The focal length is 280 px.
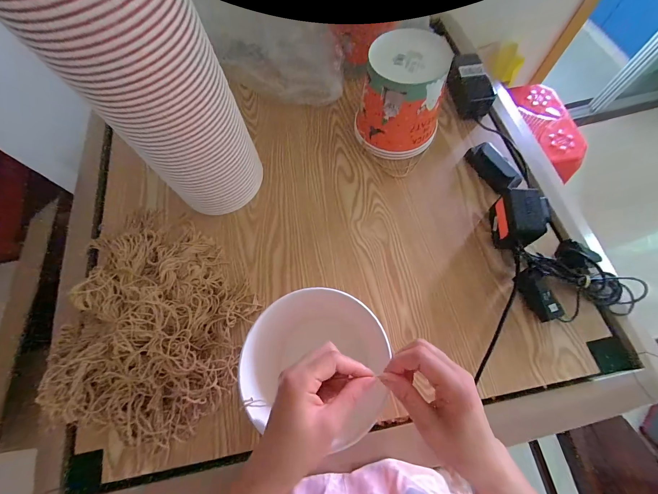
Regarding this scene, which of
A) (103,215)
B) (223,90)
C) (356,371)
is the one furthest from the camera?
(103,215)

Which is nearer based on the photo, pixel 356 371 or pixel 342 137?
pixel 356 371

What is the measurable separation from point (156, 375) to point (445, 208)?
523 millimetres

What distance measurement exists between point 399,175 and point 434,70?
0.570 feet

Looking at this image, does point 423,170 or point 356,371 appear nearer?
point 356,371

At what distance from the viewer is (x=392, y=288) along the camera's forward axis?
1.497ft

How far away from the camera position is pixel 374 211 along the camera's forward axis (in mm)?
510

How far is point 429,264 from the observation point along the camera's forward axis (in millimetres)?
470

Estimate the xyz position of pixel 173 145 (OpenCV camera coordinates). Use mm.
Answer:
(-228, -148, 407)

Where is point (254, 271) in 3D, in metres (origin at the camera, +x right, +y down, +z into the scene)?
(-0.127, 0.042, 0.476)

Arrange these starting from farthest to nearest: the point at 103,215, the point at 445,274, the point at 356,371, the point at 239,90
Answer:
1. the point at 239,90
2. the point at 103,215
3. the point at 445,274
4. the point at 356,371

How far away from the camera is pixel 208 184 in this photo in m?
0.473

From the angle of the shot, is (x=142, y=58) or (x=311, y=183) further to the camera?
(x=311, y=183)

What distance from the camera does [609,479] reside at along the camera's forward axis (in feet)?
2.187

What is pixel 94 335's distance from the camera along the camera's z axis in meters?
0.392

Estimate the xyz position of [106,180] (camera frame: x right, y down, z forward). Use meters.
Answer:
(-0.447, -0.133, 0.557)

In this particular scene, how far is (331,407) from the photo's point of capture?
235 mm

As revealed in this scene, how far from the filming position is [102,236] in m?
0.485

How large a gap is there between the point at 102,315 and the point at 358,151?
50.3 centimetres

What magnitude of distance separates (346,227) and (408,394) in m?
0.306

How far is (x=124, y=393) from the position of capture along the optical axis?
0.381 metres

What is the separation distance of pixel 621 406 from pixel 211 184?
699 mm

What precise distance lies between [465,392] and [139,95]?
1.558 feet
